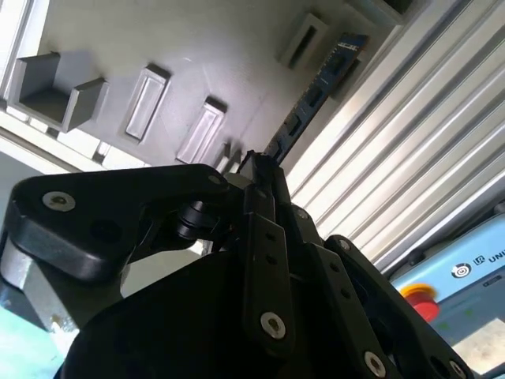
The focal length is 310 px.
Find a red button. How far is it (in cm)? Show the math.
Location: (421, 300)
Edge pixels: (414, 293), (435, 315)
Apparent span = sqrt((435 - 414)^2 + (315 - 293)^2) = 30 px
Real span ≈ 2.6 cm
Distance from the camera = focal length * real span / apparent span = 310 * 2.6 / 30 = 26.9 cm
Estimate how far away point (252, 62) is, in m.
0.223
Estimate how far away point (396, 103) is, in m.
0.245
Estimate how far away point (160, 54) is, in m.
0.220
